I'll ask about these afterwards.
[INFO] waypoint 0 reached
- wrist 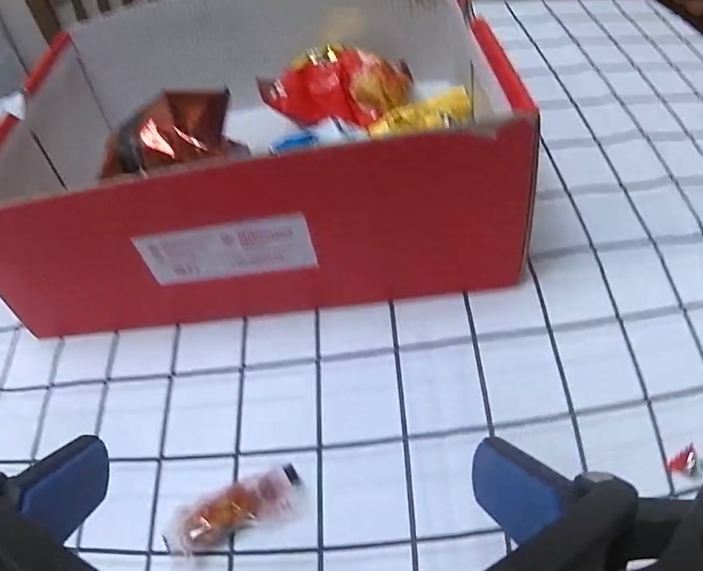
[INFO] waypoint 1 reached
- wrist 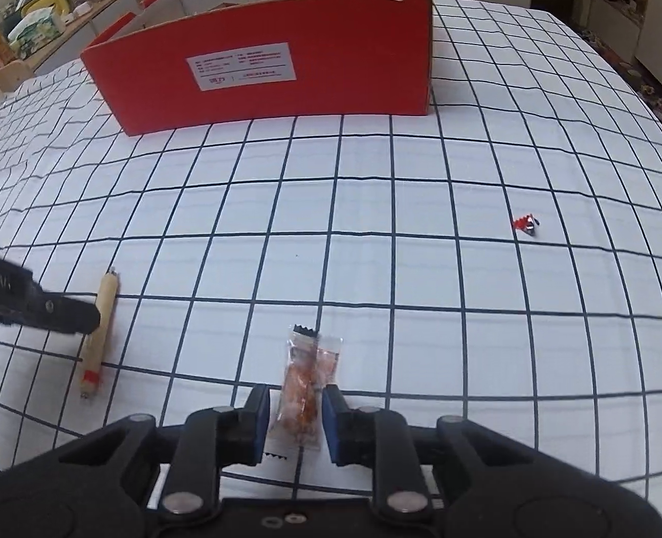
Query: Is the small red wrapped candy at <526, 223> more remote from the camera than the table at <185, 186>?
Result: no
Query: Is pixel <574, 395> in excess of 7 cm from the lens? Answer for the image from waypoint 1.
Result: yes
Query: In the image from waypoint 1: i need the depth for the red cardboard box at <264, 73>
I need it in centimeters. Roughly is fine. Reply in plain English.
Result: In camera coordinates, the red cardboard box at <264, 73> has a depth of 26 cm.
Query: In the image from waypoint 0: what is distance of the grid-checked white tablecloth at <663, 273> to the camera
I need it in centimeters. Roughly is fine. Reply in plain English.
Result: The camera is separated from the grid-checked white tablecloth at <663, 273> by 29 cm.
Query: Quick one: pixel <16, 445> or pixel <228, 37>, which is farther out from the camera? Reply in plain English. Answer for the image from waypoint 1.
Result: Of pixel <228, 37> and pixel <16, 445>, the camera is farther from pixel <228, 37>.
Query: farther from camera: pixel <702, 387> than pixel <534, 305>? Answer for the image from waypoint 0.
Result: no
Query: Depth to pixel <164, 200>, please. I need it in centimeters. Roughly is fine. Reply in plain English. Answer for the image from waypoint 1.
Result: The distance between the lens and pixel <164, 200> is 26 cm.
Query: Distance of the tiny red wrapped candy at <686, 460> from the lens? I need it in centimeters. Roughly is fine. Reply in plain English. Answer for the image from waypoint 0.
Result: The distance between the lens and the tiny red wrapped candy at <686, 460> is 22 cm.
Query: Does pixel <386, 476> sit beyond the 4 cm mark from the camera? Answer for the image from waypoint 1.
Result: yes
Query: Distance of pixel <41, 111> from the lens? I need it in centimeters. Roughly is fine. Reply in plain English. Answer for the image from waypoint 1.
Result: From the lens, pixel <41, 111> is about 43 cm away.
